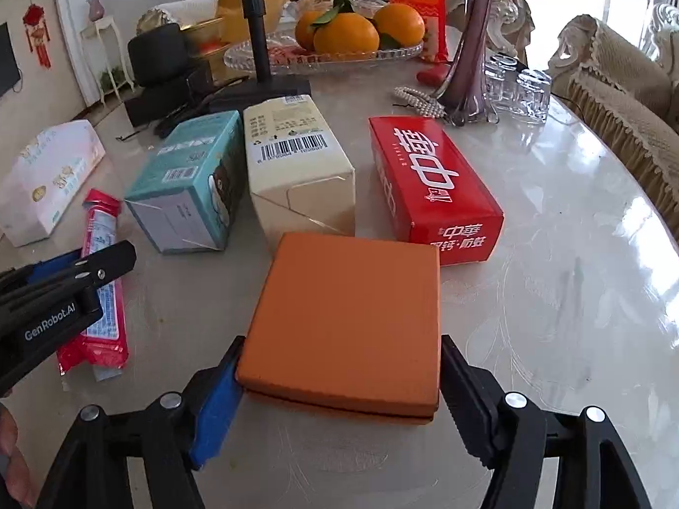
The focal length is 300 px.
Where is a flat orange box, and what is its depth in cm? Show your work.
Pixel: (349, 317)
Edges: (255, 309), (440, 336)
Size in the image = √((440 − 255)² + (336 − 309)²) = 187 px
Actual size ≈ 6.5 cm
Depth = focal length × actual size / size in the image = 300 × 6.5 / 187 = 10.4 cm
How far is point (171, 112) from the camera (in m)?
0.291
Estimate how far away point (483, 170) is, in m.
0.199
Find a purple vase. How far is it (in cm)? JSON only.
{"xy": [472, 37], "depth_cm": 19.6}
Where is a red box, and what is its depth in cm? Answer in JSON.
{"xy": [432, 194], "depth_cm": 12.9}
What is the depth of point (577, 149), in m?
0.234
